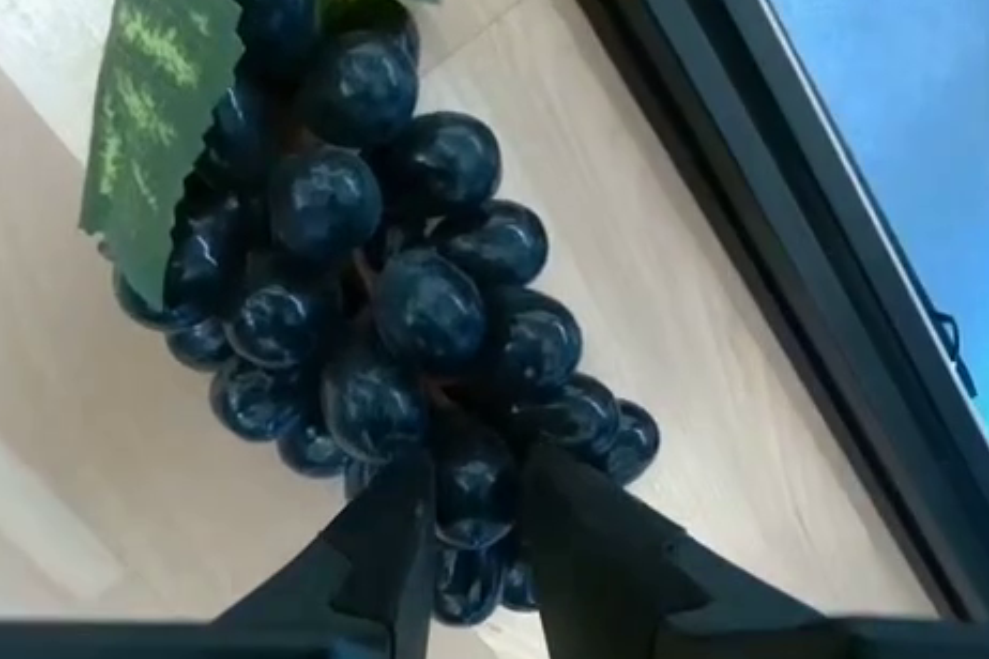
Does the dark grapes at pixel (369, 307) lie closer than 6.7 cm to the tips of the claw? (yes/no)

yes

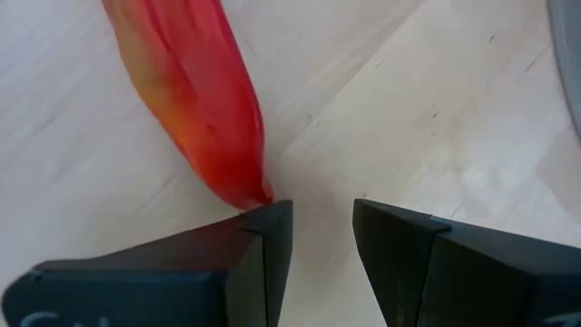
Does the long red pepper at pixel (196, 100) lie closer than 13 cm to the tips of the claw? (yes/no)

yes

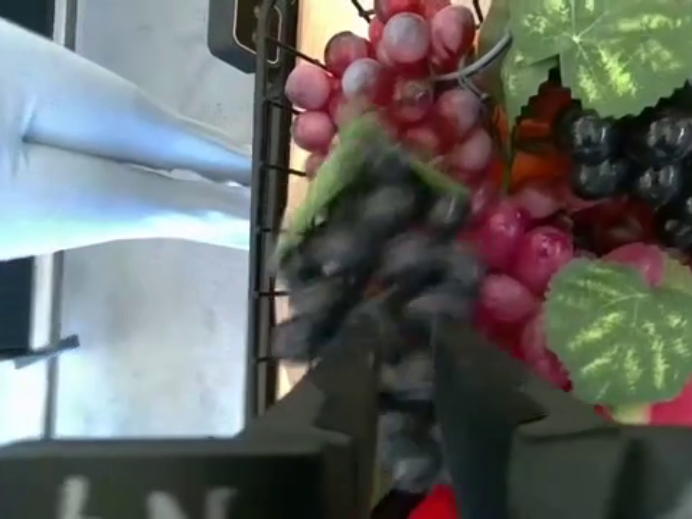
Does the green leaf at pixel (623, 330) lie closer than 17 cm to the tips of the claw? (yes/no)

yes

